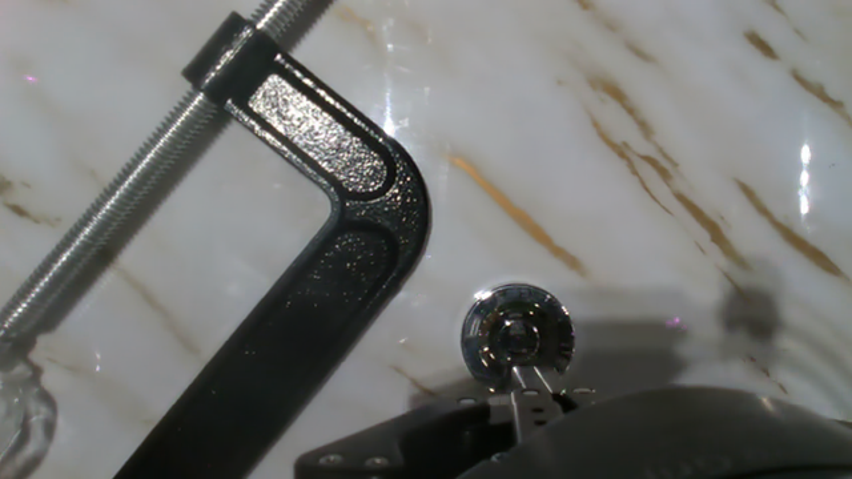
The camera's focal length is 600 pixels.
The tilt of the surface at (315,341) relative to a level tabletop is 3 deg.
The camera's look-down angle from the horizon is 89 deg.
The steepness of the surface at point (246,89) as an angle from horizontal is 24 deg.
